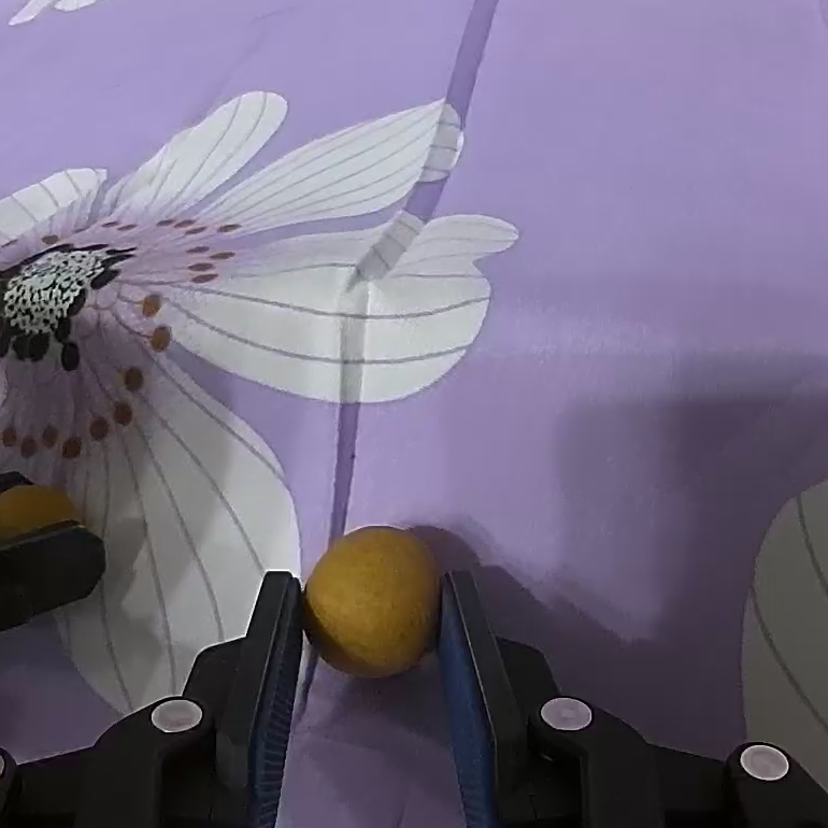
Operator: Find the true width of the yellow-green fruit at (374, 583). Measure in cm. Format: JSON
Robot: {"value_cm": 2.3}
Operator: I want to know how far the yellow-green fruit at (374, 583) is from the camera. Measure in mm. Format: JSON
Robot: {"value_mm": 109}
